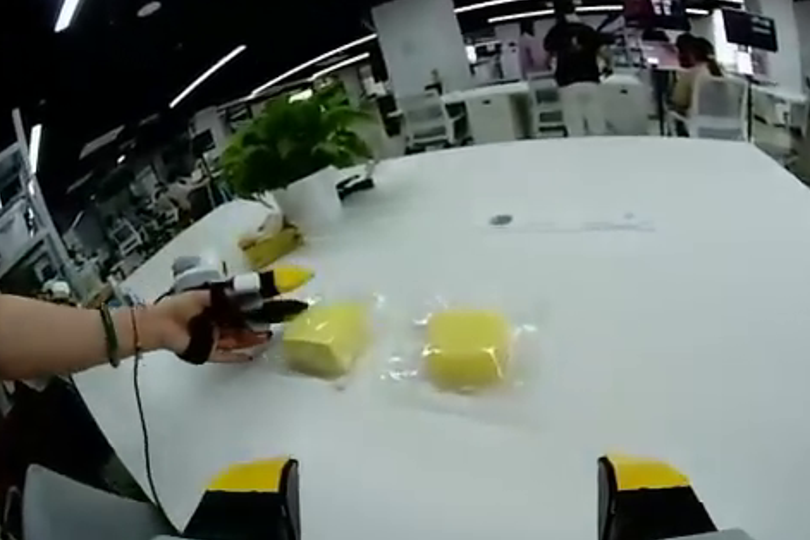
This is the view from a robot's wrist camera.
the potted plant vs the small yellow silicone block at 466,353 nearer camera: small yellow silicone block
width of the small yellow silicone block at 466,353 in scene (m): 0.074
